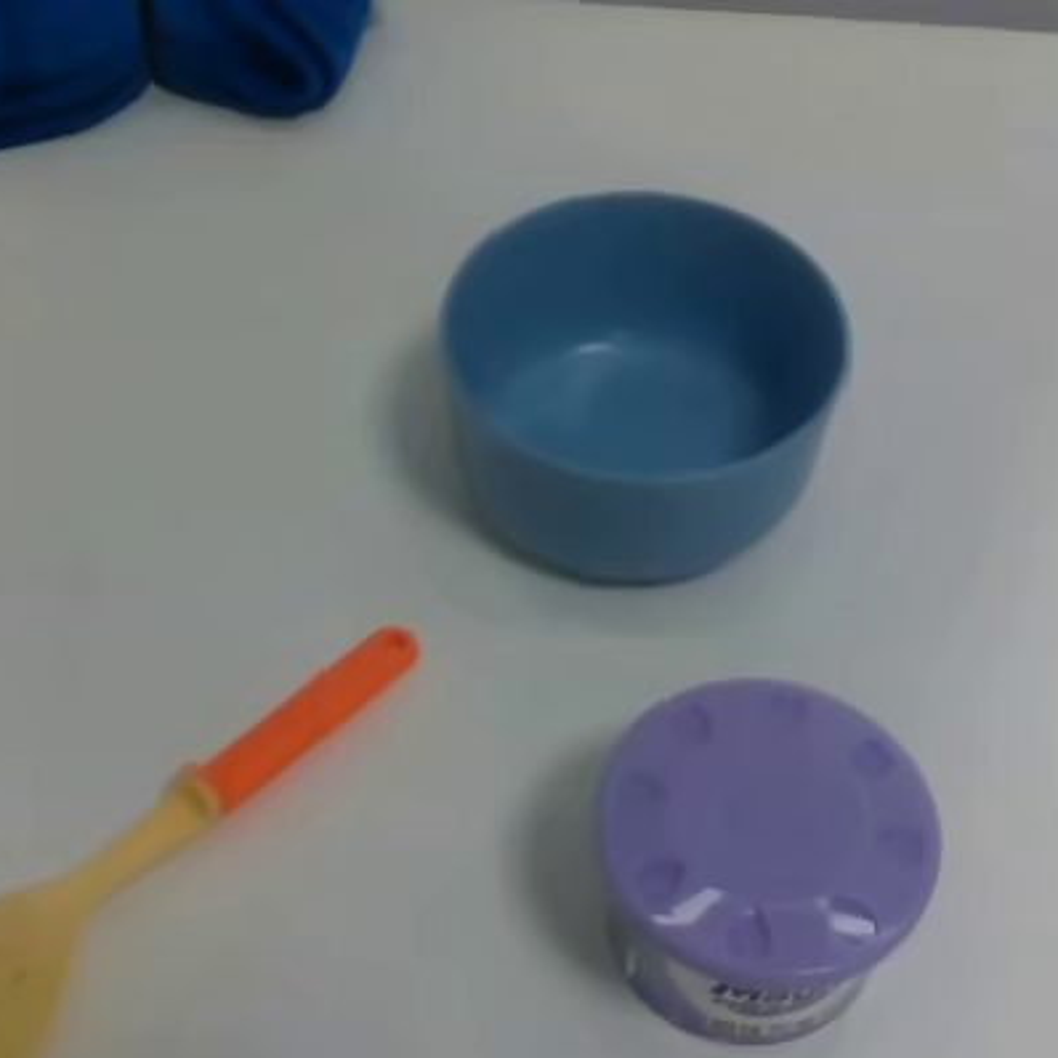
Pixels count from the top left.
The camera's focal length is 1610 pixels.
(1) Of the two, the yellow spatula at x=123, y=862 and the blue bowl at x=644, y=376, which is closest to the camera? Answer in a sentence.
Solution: Comparing how far the yellow spatula at x=123, y=862 and the blue bowl at x=644, y=376 are from the camera, the nearer is the yellow spatula.
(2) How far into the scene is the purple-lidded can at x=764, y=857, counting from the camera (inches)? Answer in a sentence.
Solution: The purple-lidded can at x=764, y=857 lies at roughly 13.8 inches from the camera.
